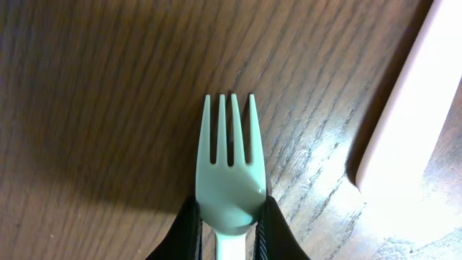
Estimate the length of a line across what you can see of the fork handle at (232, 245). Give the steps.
Actual size: about 1.2 cm
Edge pixels: (216, 245), (245, 245)
Apparent size = 245 - 216 = 29 px
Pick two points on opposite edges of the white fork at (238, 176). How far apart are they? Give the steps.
Actual size: about 2.5 cm
Edge pixels: (195, 176), (265, 176)
Apparent size = 265 - 195 = 70 px
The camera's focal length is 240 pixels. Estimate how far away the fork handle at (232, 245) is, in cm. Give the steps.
Distance from the camera = focal length * actual size / apparent size = 240 * 1.2 / 29 = 9.9 cm
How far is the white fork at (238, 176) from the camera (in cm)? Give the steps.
Distance from the camera = focal length * actual size / apparent size = 240 * 2.5 / 70 = 8.6 cm
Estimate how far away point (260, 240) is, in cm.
8.2
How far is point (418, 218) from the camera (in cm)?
9.8
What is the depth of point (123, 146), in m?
0.090
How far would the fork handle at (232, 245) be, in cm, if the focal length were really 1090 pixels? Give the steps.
Distance from the camera = focal length * actual size / apparent size = 1090 * 1.2 / 29 = 45.1 cm
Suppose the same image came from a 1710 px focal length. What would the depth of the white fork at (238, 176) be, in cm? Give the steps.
Distance from the camera = focal length * actual size / apparent size = 1710 * 2.5 / 70 = 61.1 cm
